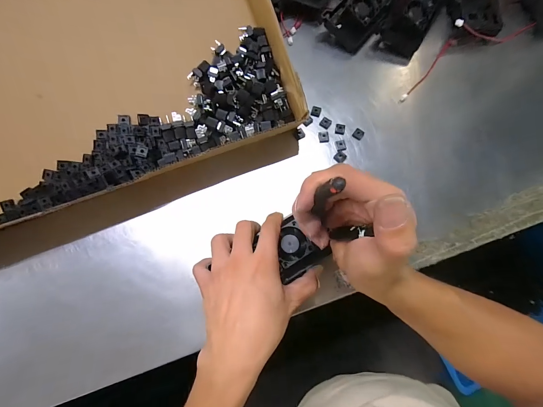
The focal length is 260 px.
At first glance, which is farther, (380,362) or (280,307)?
(380,362)

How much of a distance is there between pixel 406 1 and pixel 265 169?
1.071ft

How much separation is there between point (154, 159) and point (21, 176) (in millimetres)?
181

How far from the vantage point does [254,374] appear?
0.21 metres

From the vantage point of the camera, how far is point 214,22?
24.38 inches

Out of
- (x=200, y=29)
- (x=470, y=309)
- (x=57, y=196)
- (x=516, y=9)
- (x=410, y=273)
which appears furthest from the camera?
(x=200, y=29)

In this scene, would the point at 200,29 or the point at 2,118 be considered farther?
the point at 200,29

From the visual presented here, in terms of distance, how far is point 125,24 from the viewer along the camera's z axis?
489mm

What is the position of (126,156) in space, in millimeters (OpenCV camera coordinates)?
(-182, -59, 331)

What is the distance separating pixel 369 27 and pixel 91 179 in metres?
0.44

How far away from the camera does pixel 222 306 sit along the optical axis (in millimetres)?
230

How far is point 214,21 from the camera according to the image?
618mm

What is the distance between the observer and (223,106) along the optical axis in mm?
338

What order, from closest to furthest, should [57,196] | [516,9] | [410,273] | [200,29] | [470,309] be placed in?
[410,273]
[470,309]
[57,196]
[516,9]
[200,29]

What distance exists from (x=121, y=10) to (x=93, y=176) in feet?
1.17

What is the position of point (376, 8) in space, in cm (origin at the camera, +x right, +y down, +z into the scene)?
(15.2, -28.4, 38.2)

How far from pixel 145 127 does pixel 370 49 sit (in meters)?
0.35

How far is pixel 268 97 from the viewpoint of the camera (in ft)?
1.10

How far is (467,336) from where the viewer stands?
0.25m

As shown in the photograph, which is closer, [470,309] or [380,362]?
[470,309]

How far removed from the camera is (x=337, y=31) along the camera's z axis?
399 mm

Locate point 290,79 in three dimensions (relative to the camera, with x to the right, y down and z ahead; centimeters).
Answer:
(2.4, -15.3, 32.5)

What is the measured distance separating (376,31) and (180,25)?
0.42 meters
